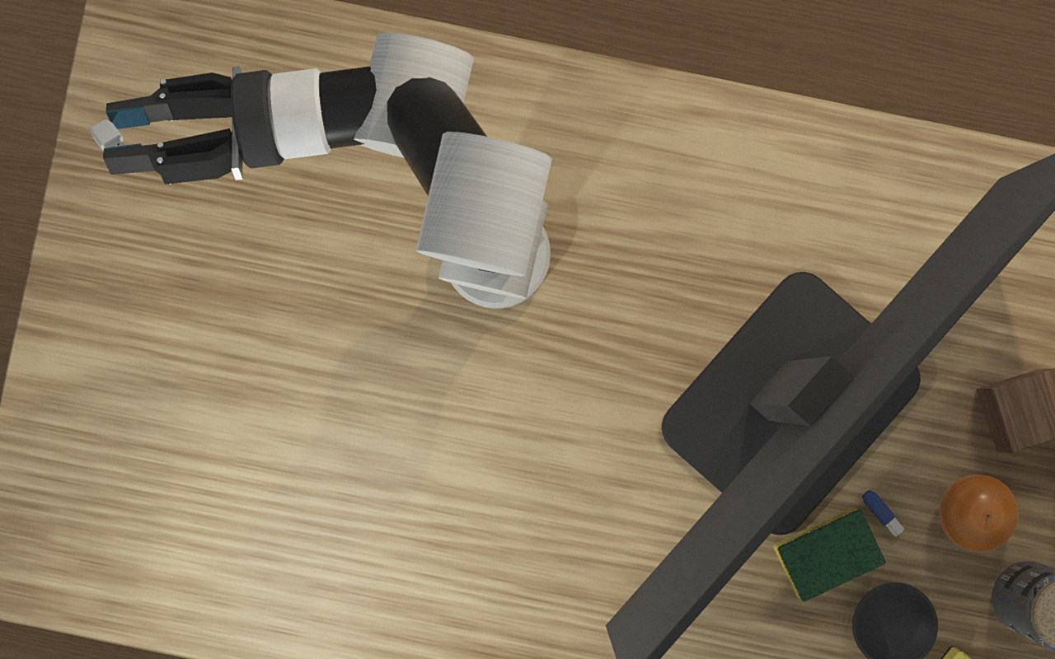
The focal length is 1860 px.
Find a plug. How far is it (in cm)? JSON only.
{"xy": [882, 512], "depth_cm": 180.5}
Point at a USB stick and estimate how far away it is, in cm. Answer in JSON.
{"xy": [106, 134], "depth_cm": 148.9}
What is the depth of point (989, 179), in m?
1.828
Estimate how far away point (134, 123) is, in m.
1.507
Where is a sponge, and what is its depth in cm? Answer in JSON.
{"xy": [829, 553], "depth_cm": 177.8}
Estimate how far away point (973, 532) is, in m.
1.754
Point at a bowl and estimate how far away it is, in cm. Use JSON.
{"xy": [895, 623], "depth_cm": 181.0}
